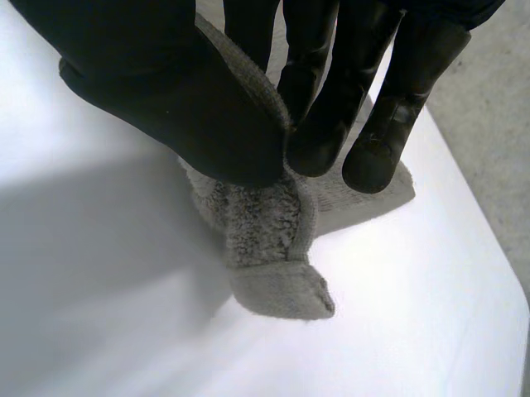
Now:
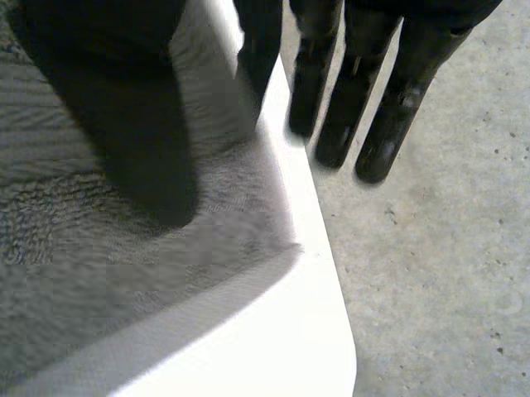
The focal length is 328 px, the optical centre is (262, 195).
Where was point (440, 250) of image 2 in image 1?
out of view
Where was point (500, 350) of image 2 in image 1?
out of view
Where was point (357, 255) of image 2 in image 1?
[508, 205]
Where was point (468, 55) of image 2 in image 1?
out of view
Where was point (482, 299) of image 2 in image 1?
out of view
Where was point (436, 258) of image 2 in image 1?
out of view
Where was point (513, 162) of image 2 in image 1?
out of view
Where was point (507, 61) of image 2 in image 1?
out of view
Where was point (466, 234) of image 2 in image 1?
out of view
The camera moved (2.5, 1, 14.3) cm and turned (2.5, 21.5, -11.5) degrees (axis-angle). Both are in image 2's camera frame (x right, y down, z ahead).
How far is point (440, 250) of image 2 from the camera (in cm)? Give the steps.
Same point in image 1: out of view, so can't triangulate
Depth ~ 48.7 cm
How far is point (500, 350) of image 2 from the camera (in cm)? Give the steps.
Same point in image 1: out of view, so can't triangulate
Depth ~ 47.2 cm
